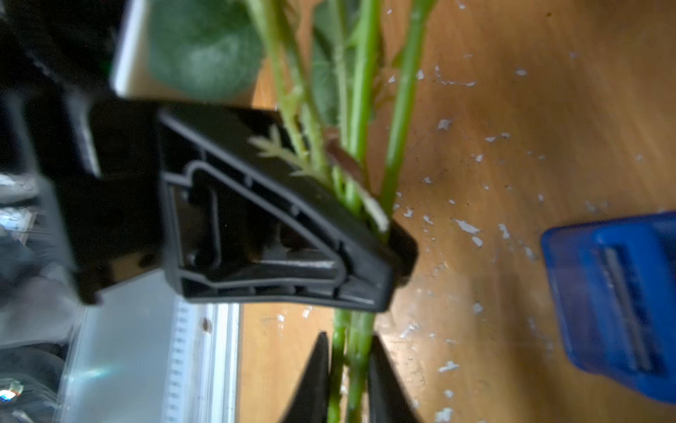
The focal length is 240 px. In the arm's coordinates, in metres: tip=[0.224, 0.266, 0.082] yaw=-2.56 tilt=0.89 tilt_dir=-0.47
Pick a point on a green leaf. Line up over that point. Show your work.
Green leaf: at (198, 24)
Spot straight below the gripper: (403, 320)
Error right in the image ~ -0.012 m
Error up in the image ~ 0.091 m
Image right, in the arm's axes = (cos(yaw), sin(yaw)) = (cos(-2.56), sin(-2.56)) = (-0.836, -0.549)
Image up, in the arm's axes = (-sin(yaw), cos(yaw)) = (0.549, -0.836)
Move = error right * image right + error up * image up = -0.012 * (-0.836, -0.549) + 0.091 * (0.549, -0.836) = (0.060, -0.069) m
Target = tip + move = (0.224, 0.266) + (0.060, -0.069) = (0.284, 0.197) m
Distance to move = sqrt(0.060**2 + (-0.069)**2) = 0.091 m
Lined up already (within 0.02 m)? 0.091 >= 0.02, so no
